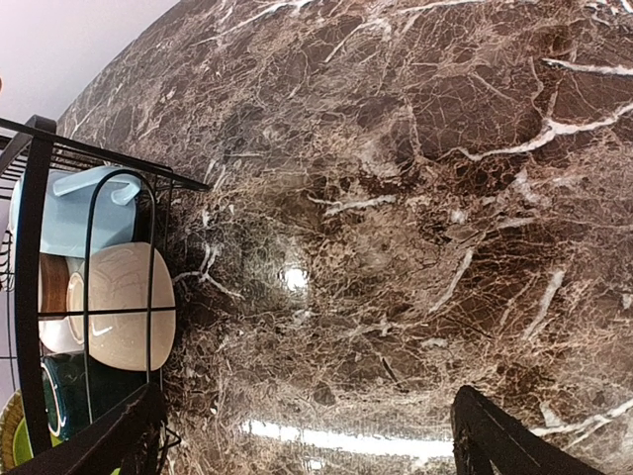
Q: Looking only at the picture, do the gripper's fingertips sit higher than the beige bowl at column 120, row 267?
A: no
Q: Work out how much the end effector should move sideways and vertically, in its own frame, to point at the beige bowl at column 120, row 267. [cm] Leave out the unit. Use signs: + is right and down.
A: (-14.4, 3.3)
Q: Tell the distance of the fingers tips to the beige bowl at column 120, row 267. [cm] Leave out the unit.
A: 20.1
